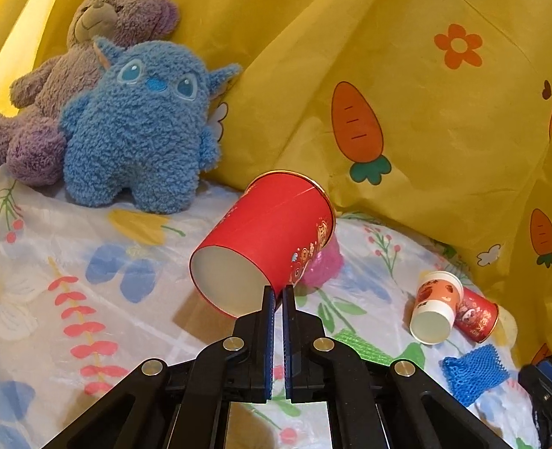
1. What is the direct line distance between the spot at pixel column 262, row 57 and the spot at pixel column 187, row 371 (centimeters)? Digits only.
30.3
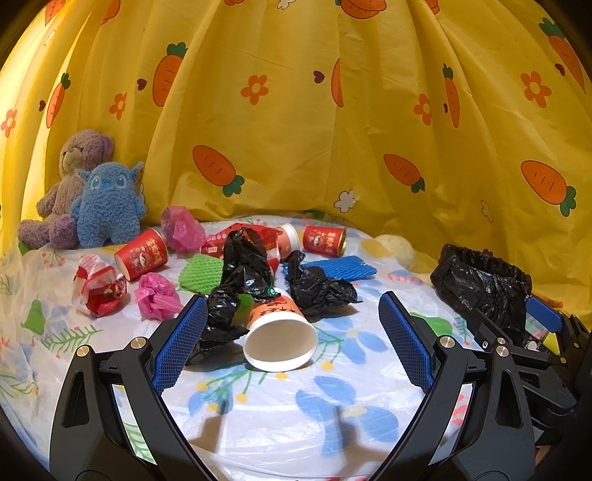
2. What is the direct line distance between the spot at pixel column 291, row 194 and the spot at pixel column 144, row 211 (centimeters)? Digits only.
36.7
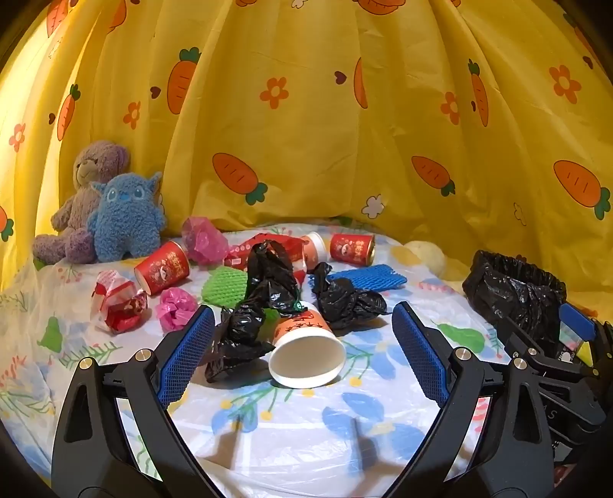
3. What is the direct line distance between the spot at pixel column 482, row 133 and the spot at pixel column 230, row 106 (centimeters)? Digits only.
65.5
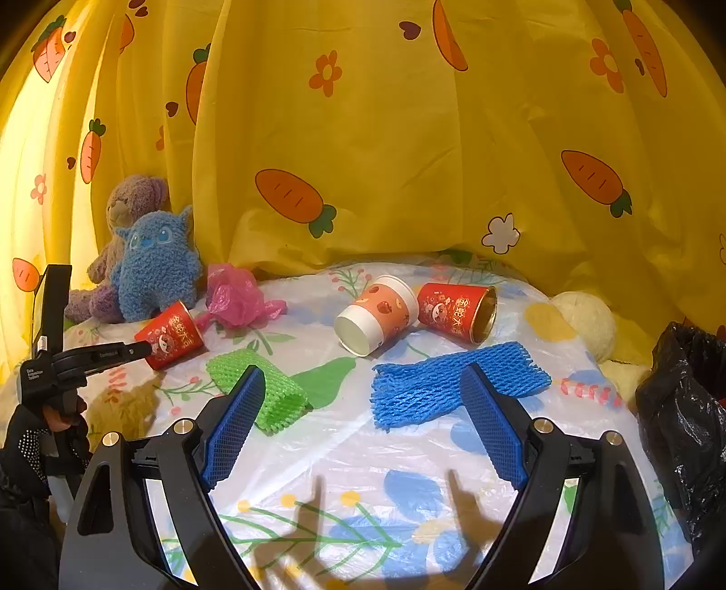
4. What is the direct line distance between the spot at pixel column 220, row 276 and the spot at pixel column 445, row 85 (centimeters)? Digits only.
38.7
